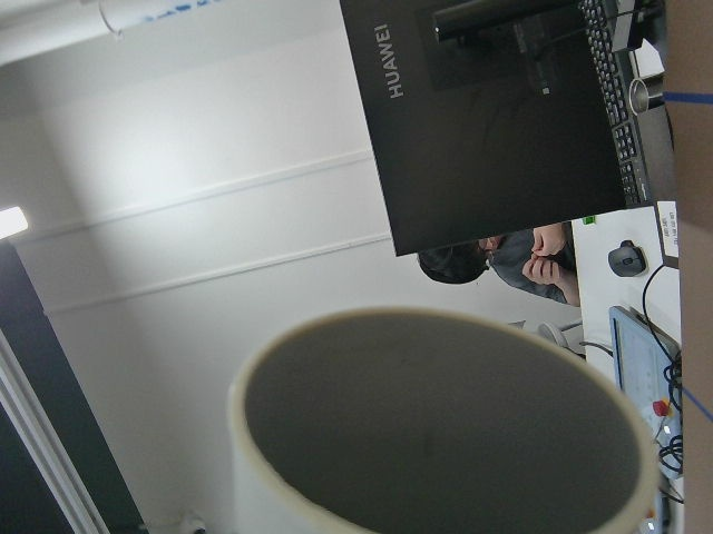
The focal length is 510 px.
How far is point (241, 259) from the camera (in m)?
2.553
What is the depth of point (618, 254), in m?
1.014
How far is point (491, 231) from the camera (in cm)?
69.6
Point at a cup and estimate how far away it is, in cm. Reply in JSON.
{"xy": [399, 419], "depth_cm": 14.4}
